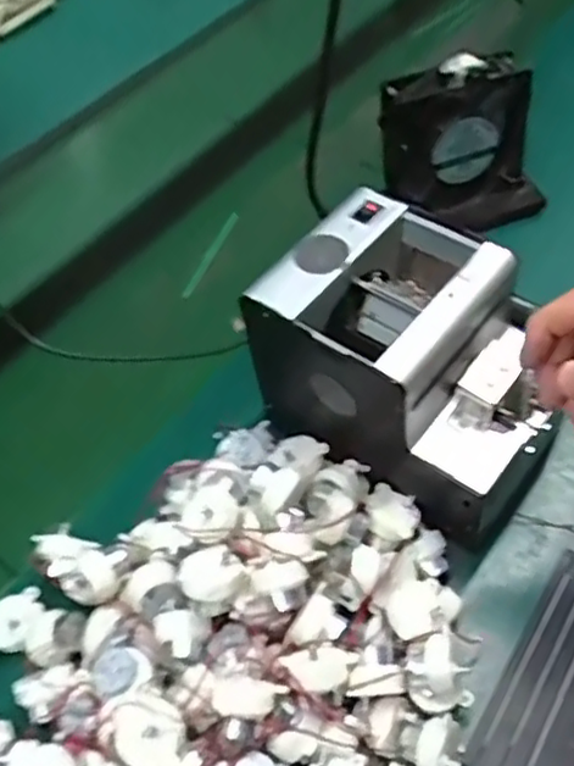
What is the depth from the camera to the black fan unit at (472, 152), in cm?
65.8
